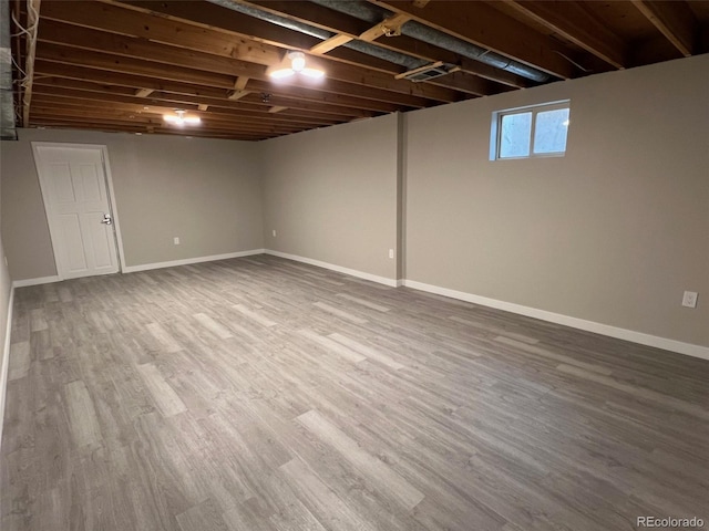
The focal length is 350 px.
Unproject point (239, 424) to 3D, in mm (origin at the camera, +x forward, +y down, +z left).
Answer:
(2084, 951, 686)

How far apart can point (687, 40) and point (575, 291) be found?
2.04 metres

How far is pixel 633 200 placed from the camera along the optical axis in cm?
293

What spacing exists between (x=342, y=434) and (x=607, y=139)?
3208 mm

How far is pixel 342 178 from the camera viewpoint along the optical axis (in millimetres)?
5402

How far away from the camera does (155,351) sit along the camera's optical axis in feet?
10.0

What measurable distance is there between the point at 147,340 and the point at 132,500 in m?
1.99

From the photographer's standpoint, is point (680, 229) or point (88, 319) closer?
point (680, 229)

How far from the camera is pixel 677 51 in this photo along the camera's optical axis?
2.57 metres

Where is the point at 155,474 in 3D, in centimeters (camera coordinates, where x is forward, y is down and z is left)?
(172, 103, 98)

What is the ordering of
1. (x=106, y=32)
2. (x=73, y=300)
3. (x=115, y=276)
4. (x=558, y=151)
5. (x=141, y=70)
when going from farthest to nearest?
(x=115, y=276) > (x=73, y=300) > (x=558, y=151) > (x=141, y=70) > (x=106, y=32)

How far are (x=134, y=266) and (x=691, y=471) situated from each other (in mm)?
7089

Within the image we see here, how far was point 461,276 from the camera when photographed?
4281mm

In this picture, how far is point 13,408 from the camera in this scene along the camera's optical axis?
7.36 ft

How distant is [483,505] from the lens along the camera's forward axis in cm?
153

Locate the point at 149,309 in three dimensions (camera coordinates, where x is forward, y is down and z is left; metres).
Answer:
(4.14, 0.52, 2.44)

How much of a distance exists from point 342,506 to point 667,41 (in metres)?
3.78

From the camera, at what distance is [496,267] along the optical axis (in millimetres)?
3918

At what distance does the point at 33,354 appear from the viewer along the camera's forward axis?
2.98m

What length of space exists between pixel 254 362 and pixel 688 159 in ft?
12.2

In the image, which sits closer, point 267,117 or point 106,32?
point 106,32

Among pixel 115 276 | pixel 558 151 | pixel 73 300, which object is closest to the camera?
pixel 558 151

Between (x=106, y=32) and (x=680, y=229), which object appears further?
(x=680, y=229)
